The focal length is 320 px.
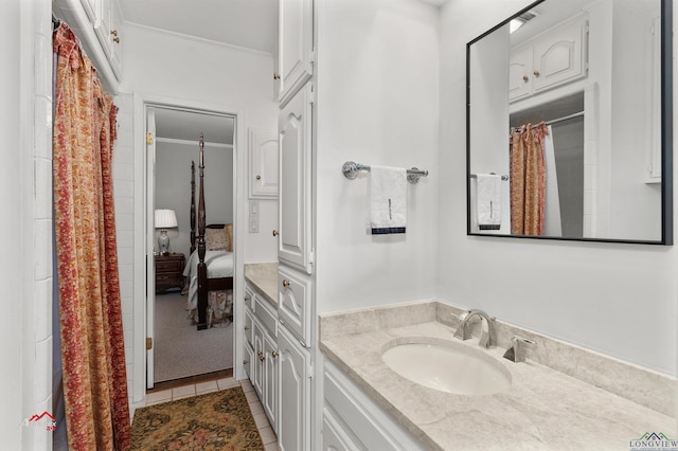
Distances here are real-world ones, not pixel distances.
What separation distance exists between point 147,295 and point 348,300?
6.04ft

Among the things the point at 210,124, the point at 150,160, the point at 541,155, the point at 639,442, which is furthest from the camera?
the point at 210,124

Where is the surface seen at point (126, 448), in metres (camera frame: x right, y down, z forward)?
(-1.17, 1.23, 1.77)

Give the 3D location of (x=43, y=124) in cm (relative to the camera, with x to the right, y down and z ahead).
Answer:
(-87, -30, 95)

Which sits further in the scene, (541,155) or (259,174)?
(259,174)

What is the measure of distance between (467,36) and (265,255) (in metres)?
2.03

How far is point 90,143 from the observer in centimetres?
147

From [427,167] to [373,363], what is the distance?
865 millimetres

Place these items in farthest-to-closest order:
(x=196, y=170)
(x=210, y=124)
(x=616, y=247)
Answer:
(x=196, y=170) → (x=210, y=124) → (x=616, y=247)

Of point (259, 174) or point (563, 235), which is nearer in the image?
point (563, 235)

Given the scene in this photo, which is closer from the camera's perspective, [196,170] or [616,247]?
[616,247]

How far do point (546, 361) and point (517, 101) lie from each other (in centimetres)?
88

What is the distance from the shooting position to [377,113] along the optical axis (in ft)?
4.30

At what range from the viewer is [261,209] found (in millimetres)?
2639

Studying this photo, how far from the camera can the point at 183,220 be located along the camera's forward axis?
5719 mm

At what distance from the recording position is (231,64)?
2.56 metres

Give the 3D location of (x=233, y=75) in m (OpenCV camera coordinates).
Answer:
(-0.84, -1.20, 2.57)

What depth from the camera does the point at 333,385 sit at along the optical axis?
1.11 m

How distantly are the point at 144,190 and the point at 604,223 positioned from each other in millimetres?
2536

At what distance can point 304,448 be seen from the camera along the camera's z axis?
51.8 inches

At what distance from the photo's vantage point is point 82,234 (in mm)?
1406

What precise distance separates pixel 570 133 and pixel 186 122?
4.69 metres

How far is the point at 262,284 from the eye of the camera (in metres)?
2.22
